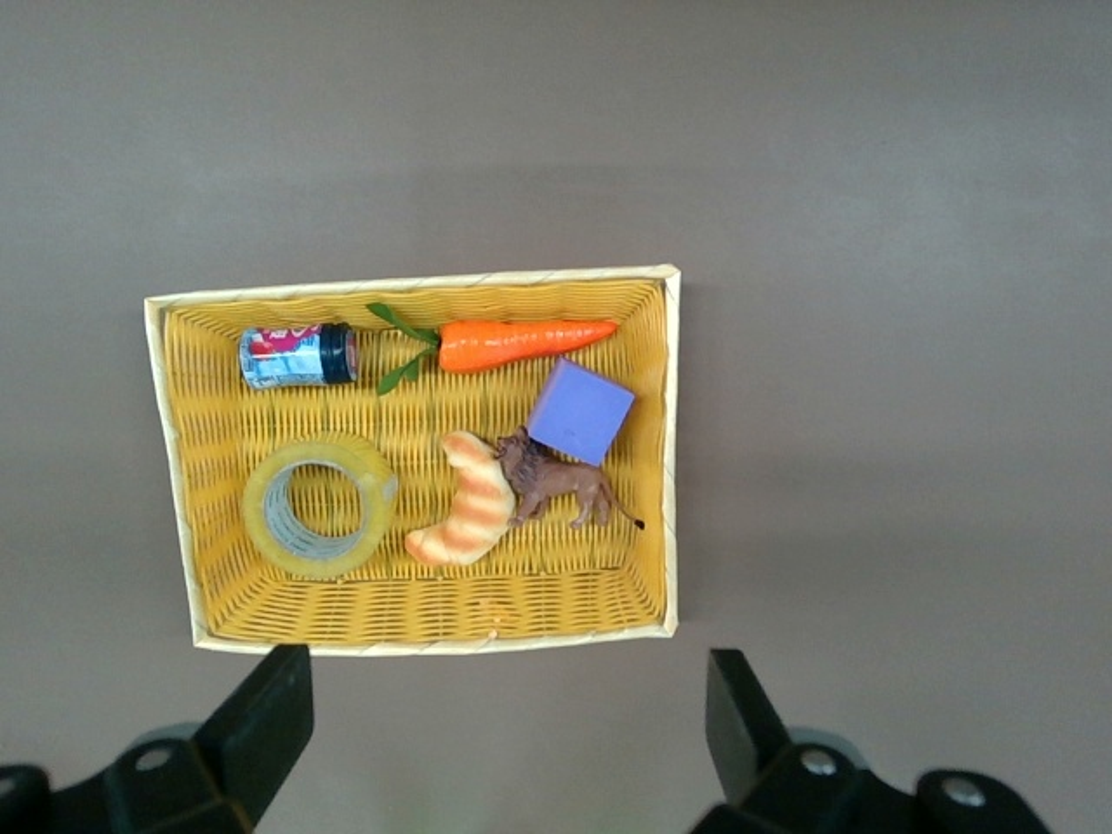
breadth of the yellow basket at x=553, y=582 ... 0.38 m
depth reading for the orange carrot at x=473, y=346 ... 0.52 m
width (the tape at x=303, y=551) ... 0.12 m
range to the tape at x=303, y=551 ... 0.54 m
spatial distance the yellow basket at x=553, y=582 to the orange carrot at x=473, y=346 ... 0.21 m
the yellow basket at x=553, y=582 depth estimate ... 0.58 m
